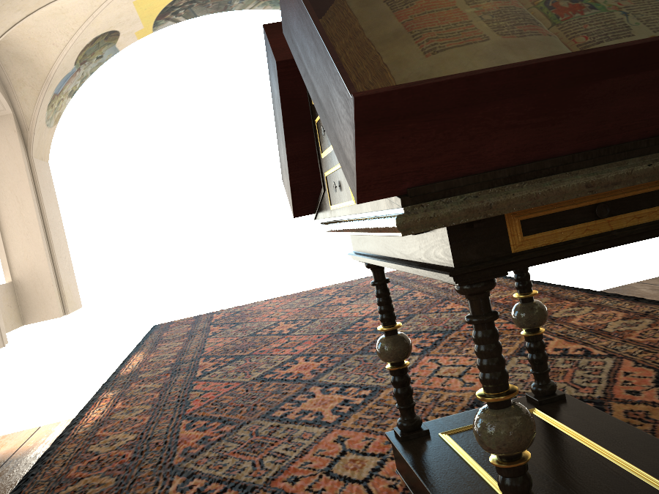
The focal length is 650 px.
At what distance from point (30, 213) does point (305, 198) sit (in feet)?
50.3

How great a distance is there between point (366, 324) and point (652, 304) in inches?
105

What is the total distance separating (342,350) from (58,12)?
41.5ft

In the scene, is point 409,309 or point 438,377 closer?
point 438,377

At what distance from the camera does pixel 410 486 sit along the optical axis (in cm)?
267

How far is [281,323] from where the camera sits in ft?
25.7

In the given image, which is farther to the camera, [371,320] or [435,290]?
[435,290]

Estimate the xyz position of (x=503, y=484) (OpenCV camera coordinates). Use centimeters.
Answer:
(44, 60, 165)

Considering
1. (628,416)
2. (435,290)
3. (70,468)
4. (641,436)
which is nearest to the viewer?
(641,436)

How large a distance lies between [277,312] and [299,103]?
6485 mm

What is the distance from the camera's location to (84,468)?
12.7 ft

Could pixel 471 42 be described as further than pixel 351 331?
No

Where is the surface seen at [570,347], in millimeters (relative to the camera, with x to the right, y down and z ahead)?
(1568, 659, 4237)

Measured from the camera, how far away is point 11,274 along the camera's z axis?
1622 centimetres

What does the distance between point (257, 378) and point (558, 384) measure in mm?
2483

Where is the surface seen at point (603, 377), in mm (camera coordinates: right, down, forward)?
(1500, 713, 3555)

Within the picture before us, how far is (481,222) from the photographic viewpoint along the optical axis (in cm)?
152

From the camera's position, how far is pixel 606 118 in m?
1.42

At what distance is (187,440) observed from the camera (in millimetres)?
4001

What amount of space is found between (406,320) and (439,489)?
4075 millimetres

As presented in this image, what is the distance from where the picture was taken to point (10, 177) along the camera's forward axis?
53.1 feet

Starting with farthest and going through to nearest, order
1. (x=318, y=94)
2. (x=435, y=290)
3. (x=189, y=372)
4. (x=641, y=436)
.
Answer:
1. (x=435, y=290)
2. (x=189, y=372)
3. (x=641, y=436)
4. (x=318, y=94)

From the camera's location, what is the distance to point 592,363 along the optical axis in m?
3.84
